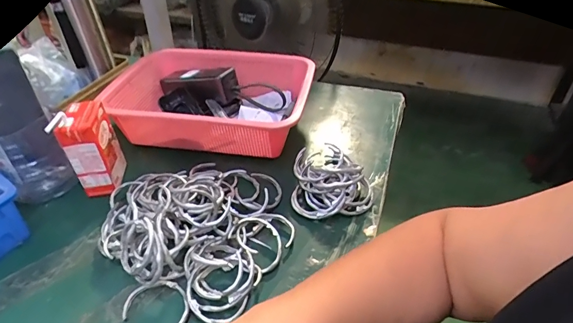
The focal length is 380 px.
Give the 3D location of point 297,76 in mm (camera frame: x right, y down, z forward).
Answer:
(18, -136, 602)

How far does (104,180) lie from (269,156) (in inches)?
8.55

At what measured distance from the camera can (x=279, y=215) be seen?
447mm

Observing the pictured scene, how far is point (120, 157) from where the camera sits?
522 mm

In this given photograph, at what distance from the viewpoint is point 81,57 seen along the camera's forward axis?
2.030 ft

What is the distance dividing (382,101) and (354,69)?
131.9 cm

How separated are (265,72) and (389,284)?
17.16 inches

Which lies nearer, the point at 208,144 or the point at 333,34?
the point at 208,144

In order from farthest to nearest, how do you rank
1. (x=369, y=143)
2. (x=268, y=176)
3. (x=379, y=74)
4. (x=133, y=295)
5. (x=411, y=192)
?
(x=379, y=74)
(x=411, y=192)
(x=369, y=143)
(x=268, y=176)
(x=133, y=295)

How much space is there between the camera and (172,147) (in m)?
0.560

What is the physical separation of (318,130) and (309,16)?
28.7 cm

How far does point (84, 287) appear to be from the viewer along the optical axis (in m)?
0.391

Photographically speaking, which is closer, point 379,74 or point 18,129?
point 18,129

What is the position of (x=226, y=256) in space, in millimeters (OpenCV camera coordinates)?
(-68, 106, 422)

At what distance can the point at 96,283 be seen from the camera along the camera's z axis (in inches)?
15.55

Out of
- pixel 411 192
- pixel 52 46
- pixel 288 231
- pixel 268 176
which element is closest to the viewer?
pixel 288 231

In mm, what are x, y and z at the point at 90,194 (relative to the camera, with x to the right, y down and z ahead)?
(-258, 44, 493)

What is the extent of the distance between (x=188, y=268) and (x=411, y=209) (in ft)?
4.330

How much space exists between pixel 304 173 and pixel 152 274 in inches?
8.77

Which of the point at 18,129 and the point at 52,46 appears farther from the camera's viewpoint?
the point at 52,46

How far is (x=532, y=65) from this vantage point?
184.9 cm

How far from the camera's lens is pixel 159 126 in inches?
20.33

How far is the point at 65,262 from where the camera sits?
1.357 ft
